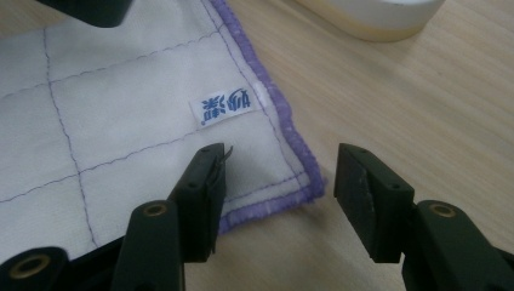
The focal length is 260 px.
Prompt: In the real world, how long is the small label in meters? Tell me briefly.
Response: Somewhere around 0.030 meters.

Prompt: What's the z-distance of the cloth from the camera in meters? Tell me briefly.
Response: About 0.134 meters from the camera.

